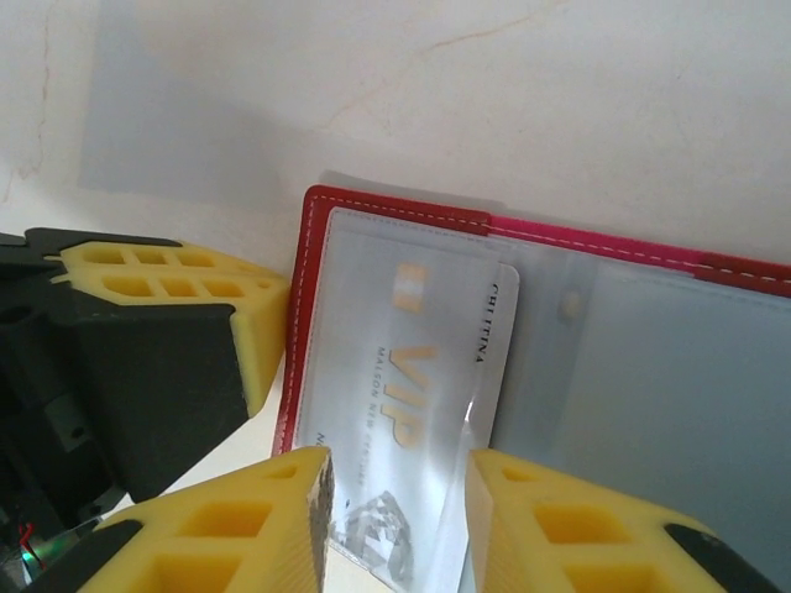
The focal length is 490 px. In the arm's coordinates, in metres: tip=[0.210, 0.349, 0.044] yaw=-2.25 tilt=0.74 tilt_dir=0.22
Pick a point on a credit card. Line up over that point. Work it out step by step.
Credit card: pixel (410, 336)
Spot straight below the gripper: (466, 434)
Gap right in the image ≈ -0.016 m
Gap up in the image ≈ 0.023 m
Image right, in the arm's axes = (cos(yaw), sin(yaw)) = (cos(-2.25), sin(-2.25)) = (-0.628, -0.778)
Image up, in the arm's axes = (-sin(yaw), cos(yaw)) = (0.778, -0.628)
Move = gap right × image right + gap up × image up = -0.016 × (-0.628, -0.778) + 0.023 × (0.778, -0.628) = (0.028, -0.002) m
New position = tip + move = (0.210, 0.349) + (0.028, -0.002) = (0.238, 0.347) m
Length of the move = √(0.028² + (-0.002)²) = 0.028 m
Lined up already (within 0.02 m)? 0.028 ≥ 0.02, so no
